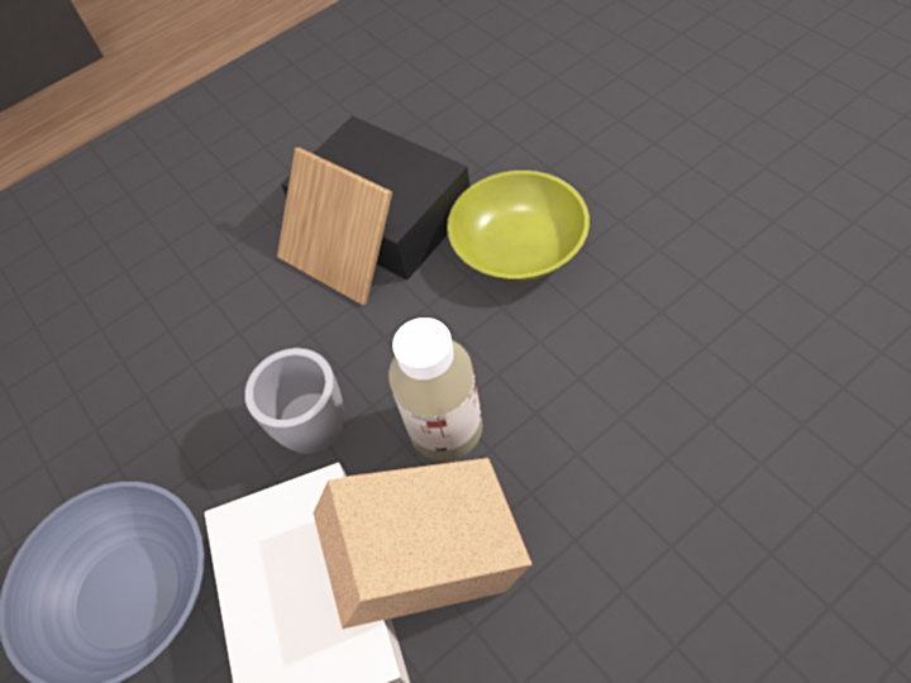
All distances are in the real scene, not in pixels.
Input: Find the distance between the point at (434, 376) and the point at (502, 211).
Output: 8 inches
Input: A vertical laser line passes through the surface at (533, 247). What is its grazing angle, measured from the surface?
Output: 90 deg
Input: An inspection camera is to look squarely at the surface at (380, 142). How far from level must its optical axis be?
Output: 90 deg
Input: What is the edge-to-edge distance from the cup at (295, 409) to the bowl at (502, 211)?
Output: 5 inches
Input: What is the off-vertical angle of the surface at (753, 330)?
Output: 90 deg
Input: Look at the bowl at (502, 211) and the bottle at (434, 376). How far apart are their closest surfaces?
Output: 3 inches
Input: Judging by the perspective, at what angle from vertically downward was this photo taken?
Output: 33 deg
